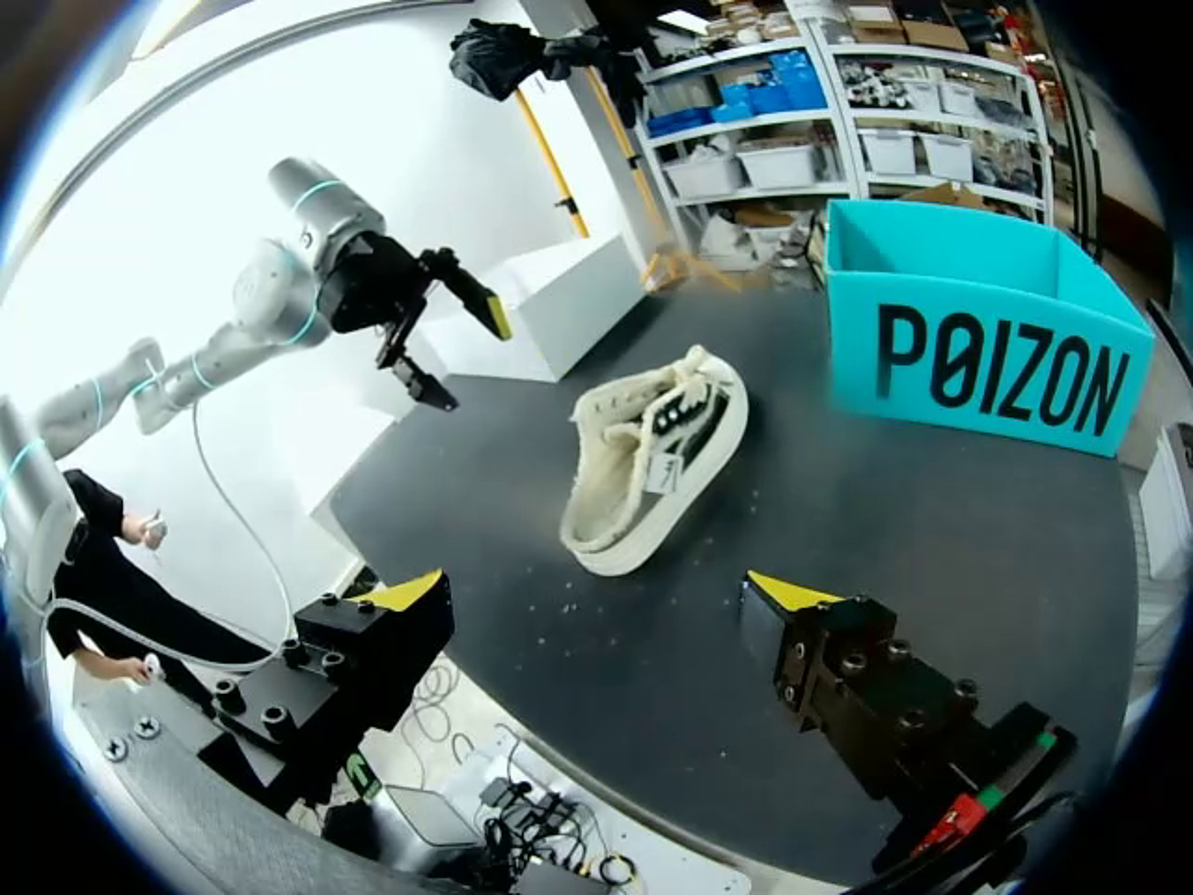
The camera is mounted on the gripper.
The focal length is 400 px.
Prompt: A graduated filter darkens the photo progressively toward its top edge. Which of the shoe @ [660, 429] or the shoebox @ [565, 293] gets darkened more?
Response: The shoebox

Prompt: Is the claim 'the shoebox is nearer the camera than the shoe' true?
Response: No

Prompt: Cutting a taut straight cable from the camera to each object, which object, the shoe or the shoebox, gets the longer cable?
Response: The shoebox

